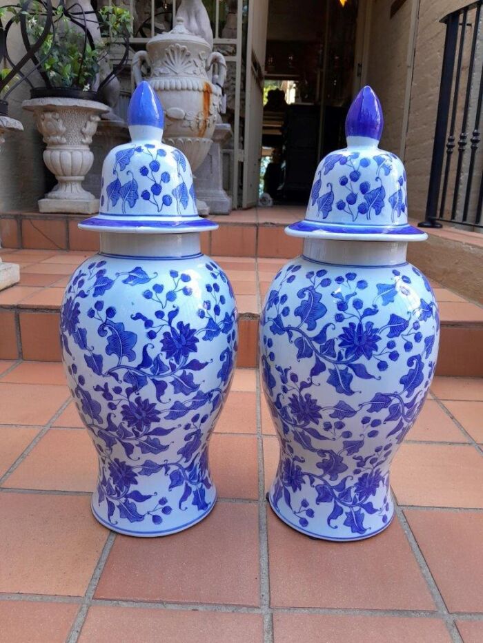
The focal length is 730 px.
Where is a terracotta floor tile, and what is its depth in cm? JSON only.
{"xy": [169, 626], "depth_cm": 114.7}
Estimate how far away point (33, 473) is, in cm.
151.6
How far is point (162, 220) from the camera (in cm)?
118.7
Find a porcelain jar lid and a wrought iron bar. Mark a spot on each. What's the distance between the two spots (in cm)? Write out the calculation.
Porcelain jar lid: at (359, 185), depth: about 118.3 cm
Wrought iron bar: at (441, 120), depth: about 293.4 cm
Gap in the image plane: about 85.4 cm
Depth gap = 293.4 - 118.3 = 175.1 cm
Total distance = sqrt(gap in the image plane^2 + depth gap^2) = sqrt(85.4^2 + 175.1^2) = 194.8 cm
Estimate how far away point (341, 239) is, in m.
1.18
